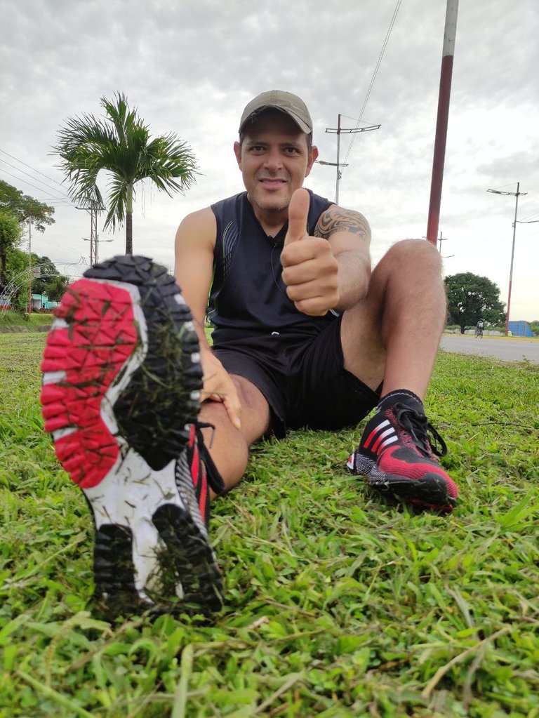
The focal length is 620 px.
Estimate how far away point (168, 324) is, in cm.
81.2
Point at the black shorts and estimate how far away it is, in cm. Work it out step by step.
Pixel: (299, 377)
Edge pixels: (220, 340), (370, 410)
Size in the image = √((370 − 220)² + (410 − 340)²) = 166 px
Actual size ≈ 41.0 cm
Depth = focal length × actual size / size in the image = 620 × 41.0 / 166 = 153.1 cm
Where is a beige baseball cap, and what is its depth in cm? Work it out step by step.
Pixel: (281, 104)
Edge pixels: (247, 104), (308, 112)
Size in the image = √((308 − 247)² + (112 − 104)²) = 62 px
Actual size ≈ 16.2 cm
Depth = focal length × actual size / size in the image = 620 × 16.2 / 62 = 162.0 cm
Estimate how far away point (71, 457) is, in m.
0.81
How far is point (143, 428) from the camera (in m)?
0.80
